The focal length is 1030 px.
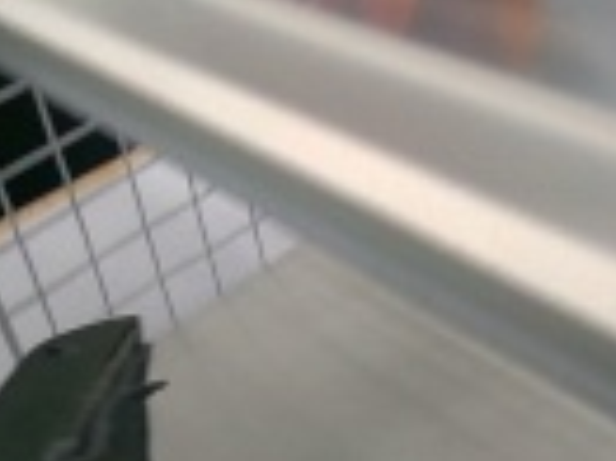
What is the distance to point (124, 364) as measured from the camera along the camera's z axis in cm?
9.6

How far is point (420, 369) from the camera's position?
38.7cm

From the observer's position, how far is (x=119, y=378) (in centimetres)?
9.3

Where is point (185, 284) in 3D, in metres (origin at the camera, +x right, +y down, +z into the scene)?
(-0.054, 0.025, 0.460)

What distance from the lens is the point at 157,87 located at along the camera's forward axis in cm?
19.5

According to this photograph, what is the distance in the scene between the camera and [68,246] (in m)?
0.506

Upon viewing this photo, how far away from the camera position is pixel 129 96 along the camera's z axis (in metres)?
0.201

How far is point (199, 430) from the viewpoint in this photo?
0.381m

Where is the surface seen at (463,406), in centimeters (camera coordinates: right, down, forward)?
(5.7, 6.5, 36.9)

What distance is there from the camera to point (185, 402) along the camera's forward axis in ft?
1.294

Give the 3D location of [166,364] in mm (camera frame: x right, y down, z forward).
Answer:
(-57, 55, 415)

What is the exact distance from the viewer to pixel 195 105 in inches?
7.42
